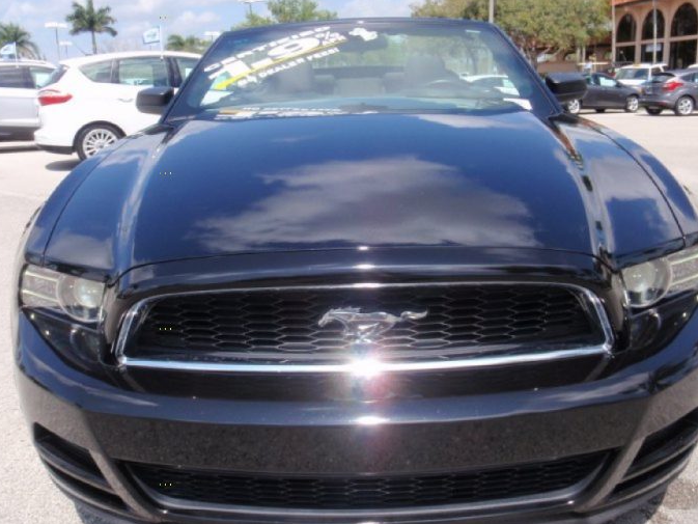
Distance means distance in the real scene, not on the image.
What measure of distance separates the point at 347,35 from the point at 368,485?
2541mm

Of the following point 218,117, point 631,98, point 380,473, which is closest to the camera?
point 380,473

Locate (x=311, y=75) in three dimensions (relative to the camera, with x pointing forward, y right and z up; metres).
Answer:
(3.46, -0.17, 0.86)

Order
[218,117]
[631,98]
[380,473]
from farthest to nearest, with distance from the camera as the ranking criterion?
[631,98] → [218,117] → [380,473]

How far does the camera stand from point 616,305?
178cm

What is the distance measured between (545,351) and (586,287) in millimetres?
184

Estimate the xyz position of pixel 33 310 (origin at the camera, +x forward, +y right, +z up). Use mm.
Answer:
(1973, -828, -128)

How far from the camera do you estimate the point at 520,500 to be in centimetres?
174

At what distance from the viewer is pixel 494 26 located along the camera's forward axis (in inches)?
151

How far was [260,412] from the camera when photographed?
1.66 metres

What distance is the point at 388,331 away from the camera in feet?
5.75

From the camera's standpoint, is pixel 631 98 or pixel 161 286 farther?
pixel 631 98

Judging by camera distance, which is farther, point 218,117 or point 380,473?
point 218,117

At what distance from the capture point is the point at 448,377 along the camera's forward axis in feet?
5.57

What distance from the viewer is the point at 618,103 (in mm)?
24782

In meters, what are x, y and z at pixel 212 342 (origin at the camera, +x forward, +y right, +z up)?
(1.79, -0.33, -0.19)

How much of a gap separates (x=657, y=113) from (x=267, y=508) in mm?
24787

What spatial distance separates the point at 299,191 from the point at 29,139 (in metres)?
13.5

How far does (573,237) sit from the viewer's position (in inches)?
72.4

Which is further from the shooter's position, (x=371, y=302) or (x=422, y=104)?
(x=422, y=104)

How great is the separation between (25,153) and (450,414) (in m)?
14.3

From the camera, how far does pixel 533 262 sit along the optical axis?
5.77 feet

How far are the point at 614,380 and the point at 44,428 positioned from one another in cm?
141
